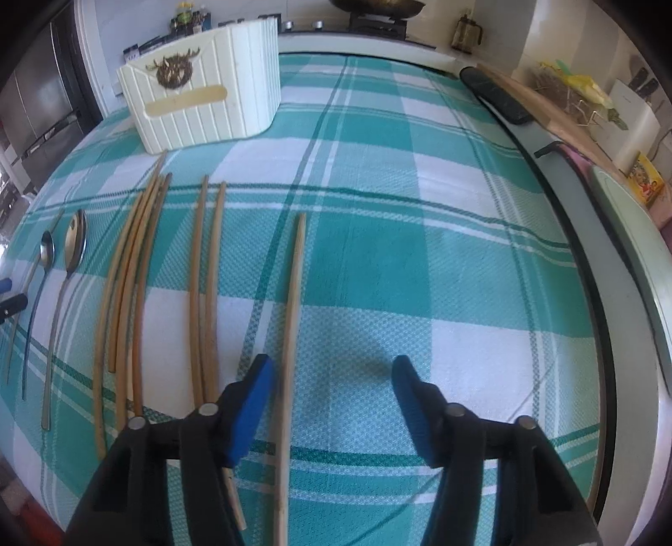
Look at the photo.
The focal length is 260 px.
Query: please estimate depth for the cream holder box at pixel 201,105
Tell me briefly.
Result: Somewhere near 7.0 in.
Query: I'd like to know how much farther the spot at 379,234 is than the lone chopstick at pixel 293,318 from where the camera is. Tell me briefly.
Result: The gap is 1.2 in.
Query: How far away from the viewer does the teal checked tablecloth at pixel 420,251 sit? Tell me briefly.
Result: That's 6.4 in.
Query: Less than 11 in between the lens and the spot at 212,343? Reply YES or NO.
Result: YES
